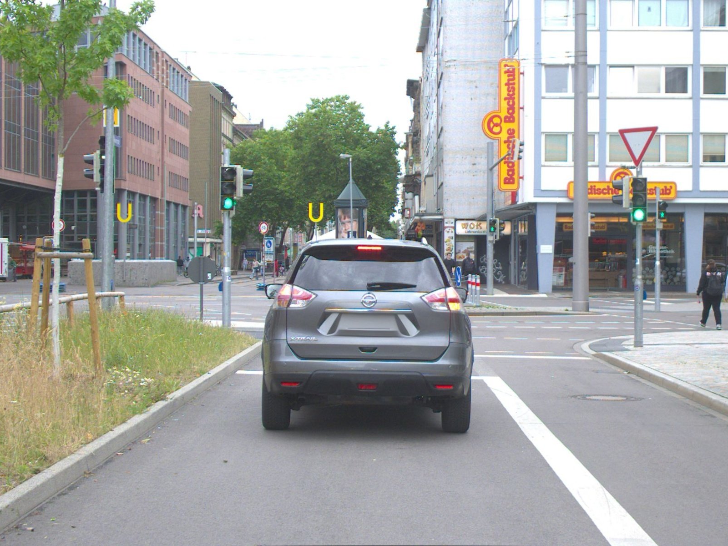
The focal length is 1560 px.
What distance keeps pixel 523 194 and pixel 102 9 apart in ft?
181

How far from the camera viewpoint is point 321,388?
495 inches

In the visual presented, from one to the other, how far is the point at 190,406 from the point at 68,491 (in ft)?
18.1

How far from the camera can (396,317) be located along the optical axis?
1247 centimetres

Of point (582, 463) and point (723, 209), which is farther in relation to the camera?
point (723, 209)

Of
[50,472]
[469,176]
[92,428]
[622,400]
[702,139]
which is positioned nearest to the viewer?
[50,472]

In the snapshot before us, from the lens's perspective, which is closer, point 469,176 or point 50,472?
point 50,472

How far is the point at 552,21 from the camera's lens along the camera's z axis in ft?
212

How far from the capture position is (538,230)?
235 ft

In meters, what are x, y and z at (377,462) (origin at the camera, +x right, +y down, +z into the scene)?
(0.10, 1.44, 11.87)

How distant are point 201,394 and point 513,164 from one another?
51497 millimetres

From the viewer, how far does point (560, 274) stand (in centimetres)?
6503

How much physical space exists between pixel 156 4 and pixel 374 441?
239 inches

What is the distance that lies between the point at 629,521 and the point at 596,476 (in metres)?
1.98

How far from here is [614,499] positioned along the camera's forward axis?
10123mm

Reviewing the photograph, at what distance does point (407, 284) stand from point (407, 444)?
1369 millimetres

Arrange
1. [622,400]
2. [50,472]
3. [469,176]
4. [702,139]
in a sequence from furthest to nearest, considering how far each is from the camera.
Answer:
1. [469,176]
2. [702,139]
3. [622,400]
4. [50,472]

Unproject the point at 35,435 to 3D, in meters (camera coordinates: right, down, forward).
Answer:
(-2.30, 1.13, 10.92)

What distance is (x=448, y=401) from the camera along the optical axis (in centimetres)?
1249

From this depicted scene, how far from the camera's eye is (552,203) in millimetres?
64782

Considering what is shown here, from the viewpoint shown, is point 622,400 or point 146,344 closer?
point 622,400

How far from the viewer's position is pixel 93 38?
1582 centimetres

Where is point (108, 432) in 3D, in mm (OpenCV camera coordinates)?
(-1965, 1217, 12039)
